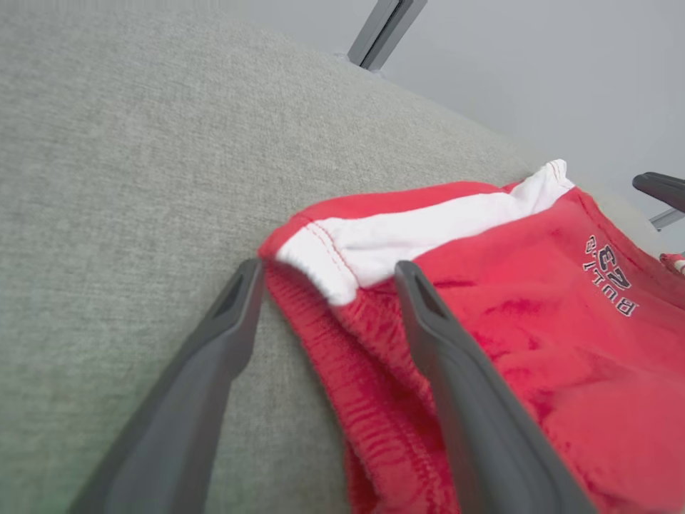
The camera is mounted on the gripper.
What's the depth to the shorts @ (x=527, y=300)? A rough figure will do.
17 centimetres
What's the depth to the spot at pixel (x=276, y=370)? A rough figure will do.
11 centimetres
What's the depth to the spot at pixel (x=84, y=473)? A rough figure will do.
8 centimetres
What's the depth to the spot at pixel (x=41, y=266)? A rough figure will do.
9 centimetres
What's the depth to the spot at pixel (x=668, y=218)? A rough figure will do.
106 centimetres
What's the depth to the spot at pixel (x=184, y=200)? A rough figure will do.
12 centimetres
